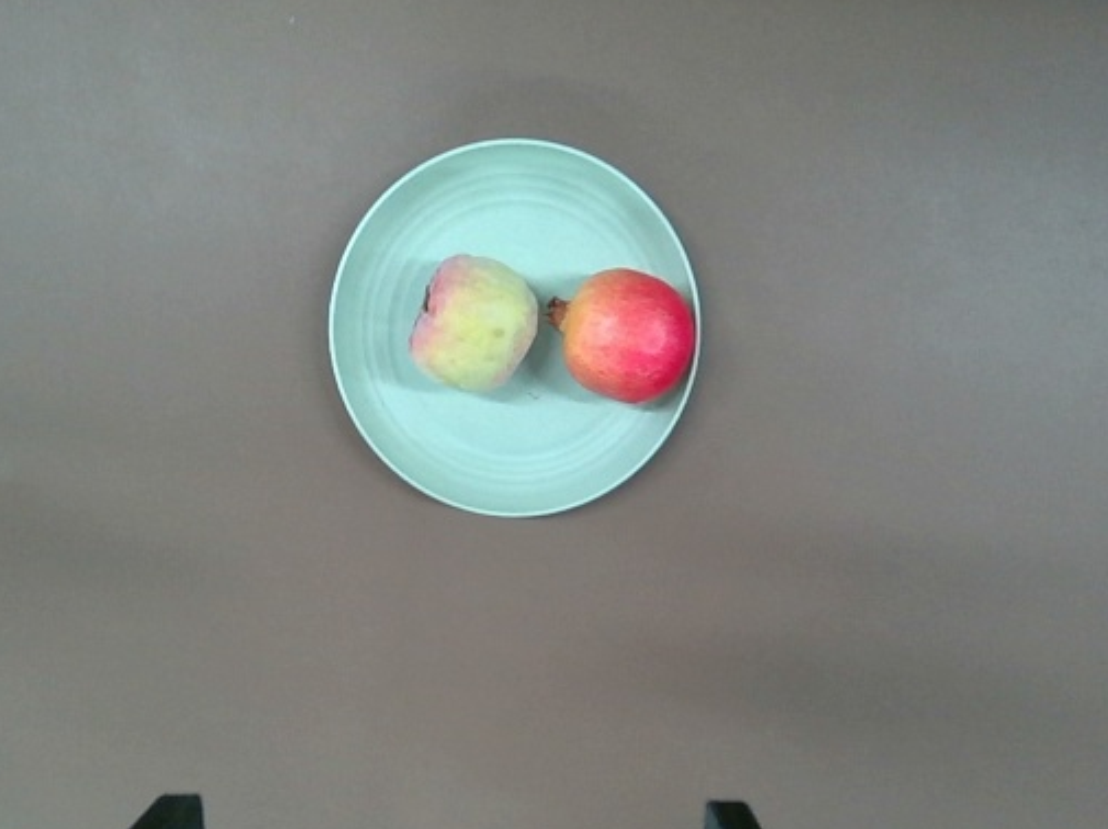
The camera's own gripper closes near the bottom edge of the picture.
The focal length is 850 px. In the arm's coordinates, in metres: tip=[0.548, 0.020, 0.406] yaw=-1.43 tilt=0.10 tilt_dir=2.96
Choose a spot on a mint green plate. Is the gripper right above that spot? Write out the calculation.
Mint green plate: at (540, 446)
Going straight down, the gripper lands at: (516, 471)
Gap right in the picture ≈ 0.016 m
Gap up in the picture ≈ 0.016 m
Picture right, in the arm's axes = (cos(yaw), sin(yaw)) = (cos(-1.43), sin(-1.43)) = (0.140, -0.990)
Picture up, in the arm's axes = (-sin(yaw), cos(yaw)) = (0.990, 0.140)
Move = gap right × picture right + gap up × picture up = 0.016 × (0.140, -0.990) + 0.016 × (0.990, 0.140) = (0.018, -0.014) m
Target = tip + move = (0.548, 0.020) + (0.018, -0.014) = (0.566, 0.006) m
Length of the move = √(0.018² + (-0.014)²) = 0.023 m
Lined up (within 0.02 m)? 0.023 ≥ 0.02, so no
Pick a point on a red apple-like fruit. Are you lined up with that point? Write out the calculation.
Red apple-like fruit: at (628, 325)
Going straight down, the gripper lands at: (516, 471)
Gap right in the picture ≈ 0.067 m
Gap up in the picture ≈ 0.092 m
Picture right, in the arm's axes = (cos(yaw), sin(yaw)) = (cos(-1.43), sin(-1.43)) = (0.140, -0.990)
Picture up, in the arm's axes = (-sin(yaw), cos(yaw)) = (0.990, 0.140)
Move = gap right × picture right + gap up × picture up = 0.067 × (0.140, -0.990) + 0.092 × (0.990, 0.140) = (0.100, -0.053) m
Target = tip + move = (0.548, 0.020) + (0.100, -0.053) = (0.648, -0.033) m
Length of the move = √(0.100² + (-0.053)²) = 0.113 m
Lined up (within 0.02 m)? 0.113 ≥ 0.02, so no
